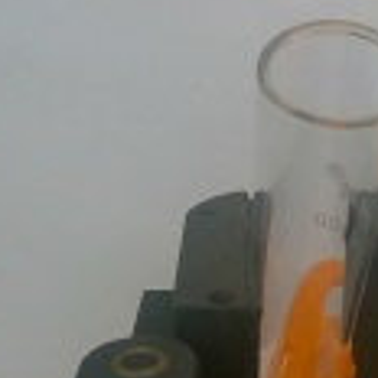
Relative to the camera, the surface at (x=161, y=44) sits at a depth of 14.7 in.
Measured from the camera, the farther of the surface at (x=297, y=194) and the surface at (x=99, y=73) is the surface at (x=99, y=73).
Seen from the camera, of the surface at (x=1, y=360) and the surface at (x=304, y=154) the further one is the surface at (x=1, y=360).
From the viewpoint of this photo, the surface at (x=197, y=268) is 3.4 in away.
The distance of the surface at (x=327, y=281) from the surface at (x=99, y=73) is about 11.2 in.
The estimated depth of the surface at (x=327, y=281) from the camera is 3.3 in.
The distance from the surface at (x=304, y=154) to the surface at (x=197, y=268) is 0.8 in.
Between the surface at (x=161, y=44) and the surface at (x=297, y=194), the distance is 12.0 in.
